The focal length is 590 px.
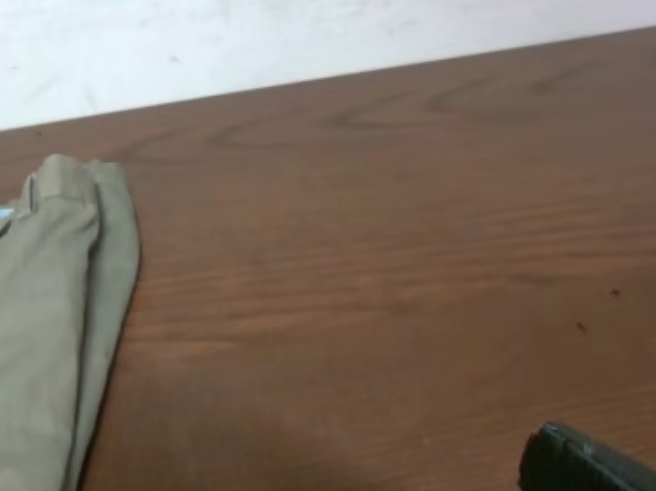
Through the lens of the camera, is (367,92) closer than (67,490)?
No

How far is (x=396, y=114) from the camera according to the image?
1.785ft

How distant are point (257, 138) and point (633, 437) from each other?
35.6cm

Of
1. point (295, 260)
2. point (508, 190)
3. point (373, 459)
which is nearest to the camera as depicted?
point (373, 459)

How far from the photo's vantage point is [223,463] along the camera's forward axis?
0.865ft

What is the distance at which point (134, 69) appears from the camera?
0.55m

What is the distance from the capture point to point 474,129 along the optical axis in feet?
1.70

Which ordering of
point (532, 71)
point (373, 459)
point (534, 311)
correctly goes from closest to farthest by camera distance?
point (373, 459) < point (534, 311) < point (532, 71)

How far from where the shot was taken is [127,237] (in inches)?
14.79

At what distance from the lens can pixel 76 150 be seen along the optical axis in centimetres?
50.6

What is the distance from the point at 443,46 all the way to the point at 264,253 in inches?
14.49

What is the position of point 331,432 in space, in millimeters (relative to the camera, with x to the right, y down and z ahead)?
(1, 88, 278)

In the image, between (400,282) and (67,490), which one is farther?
(400,282)

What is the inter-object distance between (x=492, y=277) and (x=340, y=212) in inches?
4.47

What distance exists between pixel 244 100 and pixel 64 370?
380 millimetres

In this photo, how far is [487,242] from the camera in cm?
39.1

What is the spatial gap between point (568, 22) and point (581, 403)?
0.51m

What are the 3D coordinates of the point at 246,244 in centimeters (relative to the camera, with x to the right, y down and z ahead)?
(-5.6, -0.1, 39.3)

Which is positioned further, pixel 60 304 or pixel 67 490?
pixel 60 304

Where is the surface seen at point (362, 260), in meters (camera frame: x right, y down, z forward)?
(0.020, 0.010, 0.379)

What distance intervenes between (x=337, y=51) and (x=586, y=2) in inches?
10.75

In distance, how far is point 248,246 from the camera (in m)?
0.39

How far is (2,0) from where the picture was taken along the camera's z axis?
0.49 m
